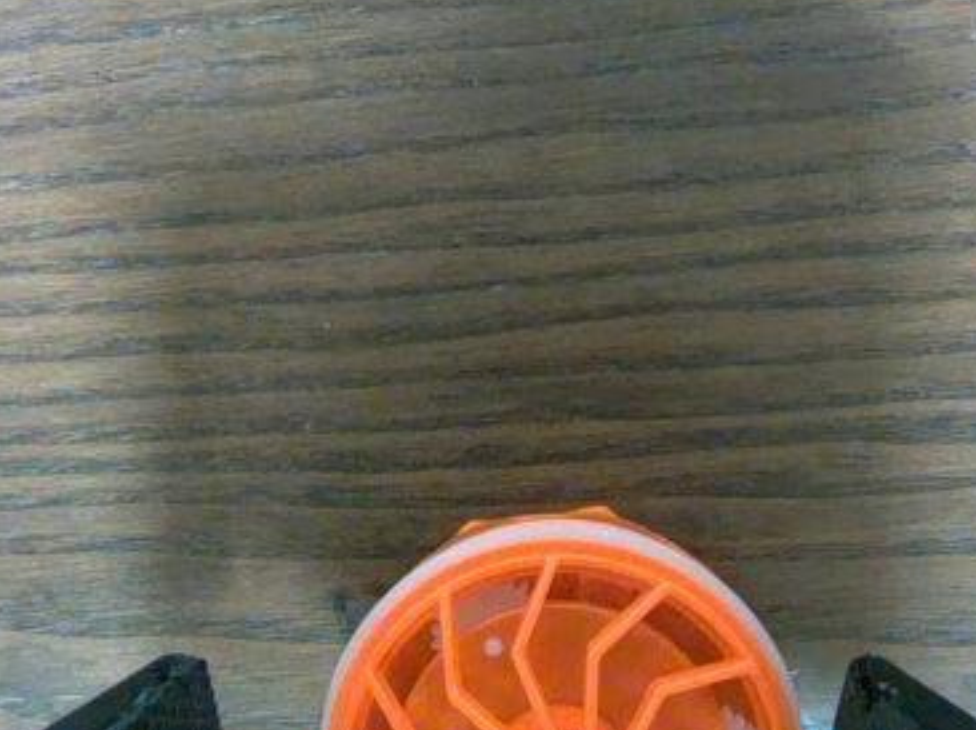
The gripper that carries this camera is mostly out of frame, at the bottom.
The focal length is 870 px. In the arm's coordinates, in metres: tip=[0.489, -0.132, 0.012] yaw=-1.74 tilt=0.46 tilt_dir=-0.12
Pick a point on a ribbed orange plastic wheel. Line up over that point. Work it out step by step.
Ribbed orange plastic wheel: pixel (566, 691)
Spot straight below the gripper: (500, 704)
Error right in the image ≈ 0.007 m
Error up in the image ≈ 0.003 m
Image right, in the arm's axes = (cos(yaw), sin(yaw)) = (cos(-1.74), sin(-1.74)) = (-0.168, -0.986)
Image up, in the arm's axes = (-sin(yaw), cos(yaw)) = (0.986, -0.168)
Move = error right × image right + error up × image up = 0.007 × (-0.168, -0.986) + 0.003 × (0.986, -0.168) = (0.002, -0.007) m
New position = tip + move = (0.489, -0.132) + (0.002, -0.007) = (0.491, -0.139) m
Distance to move = √(0.002² + (-0.007)²) = 0.007 m
Lined up before the move (within 0.02 m)? 0.007 < 0.02, so yes
